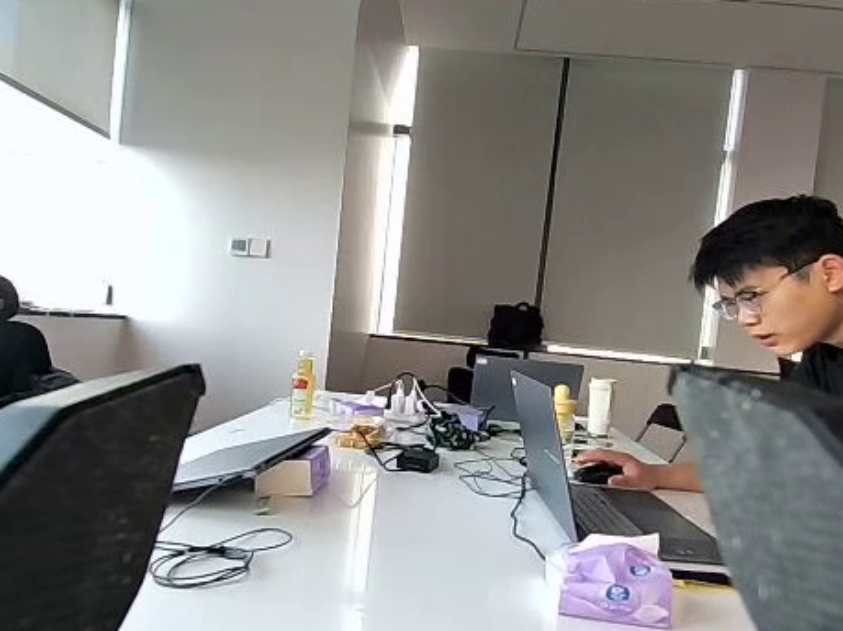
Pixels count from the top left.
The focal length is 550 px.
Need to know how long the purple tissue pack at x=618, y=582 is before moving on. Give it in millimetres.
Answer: approximately 126 millimetres
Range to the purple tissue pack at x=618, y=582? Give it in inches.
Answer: approximately 23.1 inches
